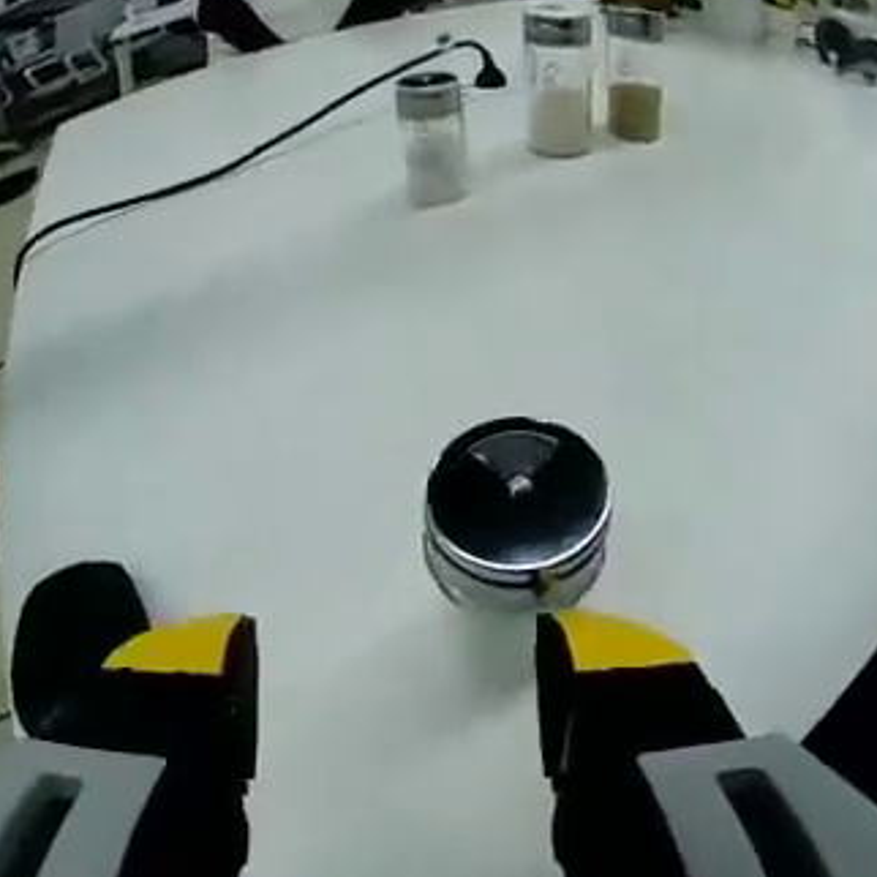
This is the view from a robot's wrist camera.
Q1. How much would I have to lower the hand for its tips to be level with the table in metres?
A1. 0.077 meters

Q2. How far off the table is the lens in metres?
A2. 0.199 meters

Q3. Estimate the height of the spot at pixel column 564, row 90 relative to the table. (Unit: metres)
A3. 0.059 meters

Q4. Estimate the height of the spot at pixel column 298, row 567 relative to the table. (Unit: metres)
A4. 0.000 meters

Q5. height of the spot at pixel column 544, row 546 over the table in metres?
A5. 0.063 meters

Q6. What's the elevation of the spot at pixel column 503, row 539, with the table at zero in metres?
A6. 0.063 meters

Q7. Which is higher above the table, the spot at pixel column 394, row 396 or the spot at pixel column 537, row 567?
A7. the spot at pixel column 537, row 567

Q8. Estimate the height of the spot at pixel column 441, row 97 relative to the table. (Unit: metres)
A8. 0.080 meters

